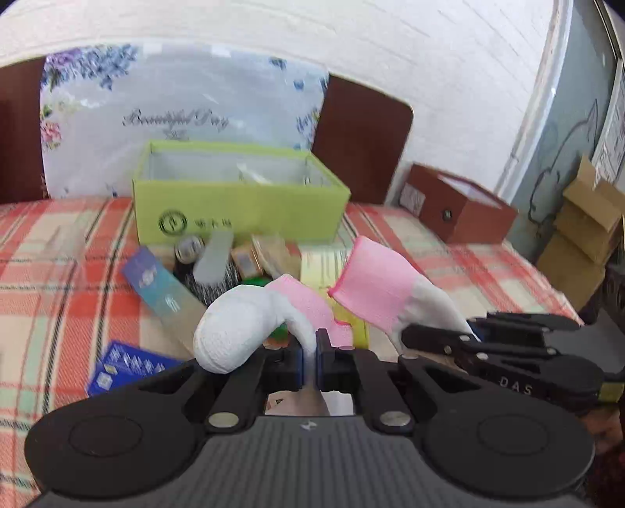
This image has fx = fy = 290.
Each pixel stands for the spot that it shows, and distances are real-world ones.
Judging from the image, how far is point [244, 151] from point [266, 176]? Use a full sentence.
The real-world distance between point [244, 151] and point [266, 176] is approximately 0.061 metres.
If you stretched a string from point [143, 287] straight to point [433, 252], how long would it be? Use a full sentence.
Point [433, 252] lies at a distance from point [143, 287] of about 0.473 metres.
Which is at a greater distance from the camera, point [143, 287] or point [433, 252]? Use a full sentence.
Between point [433, 252] and point [143, 287], the one that lies farther from the camera is point [433, 252].
